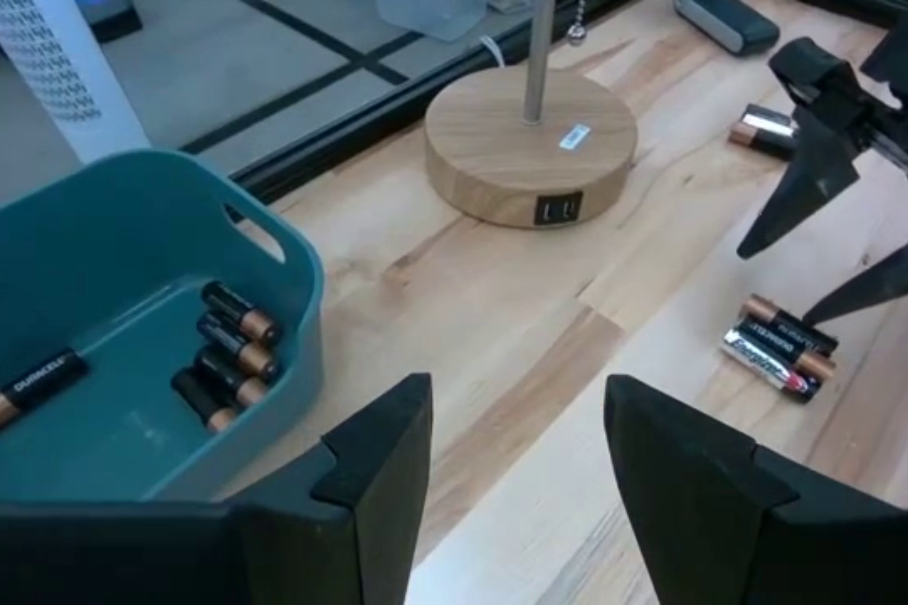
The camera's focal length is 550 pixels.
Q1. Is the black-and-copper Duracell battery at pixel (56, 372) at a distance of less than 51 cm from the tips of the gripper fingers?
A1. yes

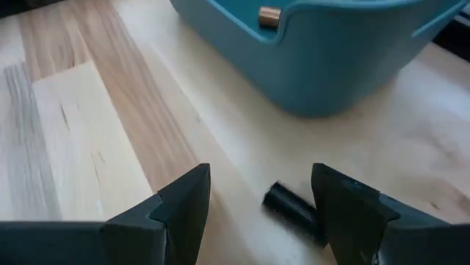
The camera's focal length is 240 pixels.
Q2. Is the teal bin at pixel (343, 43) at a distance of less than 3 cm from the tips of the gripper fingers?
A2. no

